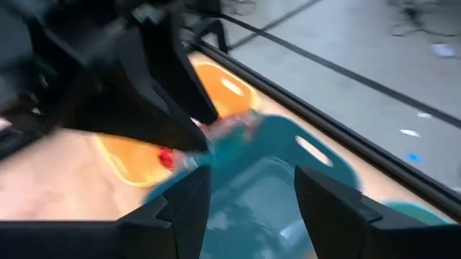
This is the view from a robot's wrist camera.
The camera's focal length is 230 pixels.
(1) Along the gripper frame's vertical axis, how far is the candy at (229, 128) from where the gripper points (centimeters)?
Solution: Down: 4.0cm
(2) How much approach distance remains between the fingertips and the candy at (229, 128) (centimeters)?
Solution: Approx. 16.9cm
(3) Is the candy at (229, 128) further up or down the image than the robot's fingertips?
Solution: Up
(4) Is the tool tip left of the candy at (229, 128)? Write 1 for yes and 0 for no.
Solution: 0
